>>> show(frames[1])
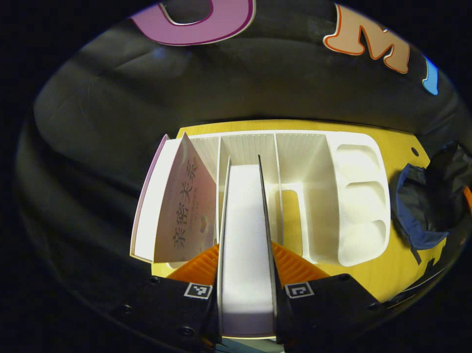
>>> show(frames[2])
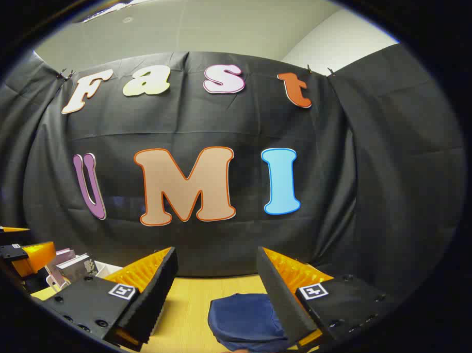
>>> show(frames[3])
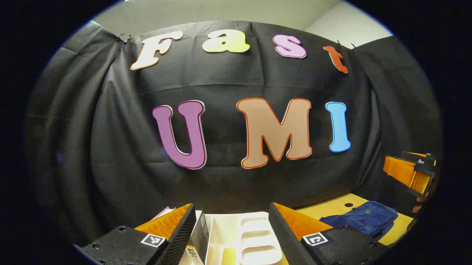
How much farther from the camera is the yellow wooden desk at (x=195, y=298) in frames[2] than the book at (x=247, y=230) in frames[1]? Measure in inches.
11.2 in

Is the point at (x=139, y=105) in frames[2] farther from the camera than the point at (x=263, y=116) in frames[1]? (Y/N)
Y

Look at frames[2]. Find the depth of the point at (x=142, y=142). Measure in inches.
20.3 in

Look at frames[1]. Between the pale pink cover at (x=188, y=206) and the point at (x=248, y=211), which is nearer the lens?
the point at (x=248, y=211)

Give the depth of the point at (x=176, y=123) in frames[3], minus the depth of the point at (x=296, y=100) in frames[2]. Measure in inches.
-3.8 in

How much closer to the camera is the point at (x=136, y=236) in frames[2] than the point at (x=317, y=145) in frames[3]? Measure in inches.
3.8 in

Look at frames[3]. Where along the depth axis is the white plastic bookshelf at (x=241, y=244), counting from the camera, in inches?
9.6 in

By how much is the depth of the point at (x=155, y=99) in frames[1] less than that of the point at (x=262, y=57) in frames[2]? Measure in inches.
13.2 in

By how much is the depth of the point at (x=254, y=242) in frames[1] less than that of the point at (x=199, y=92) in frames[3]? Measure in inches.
18.3 in

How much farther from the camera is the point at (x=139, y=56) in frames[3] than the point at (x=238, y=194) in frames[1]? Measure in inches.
17.6 in

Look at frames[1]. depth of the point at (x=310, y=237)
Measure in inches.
10.2 in

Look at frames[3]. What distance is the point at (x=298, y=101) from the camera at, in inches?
23.1 in

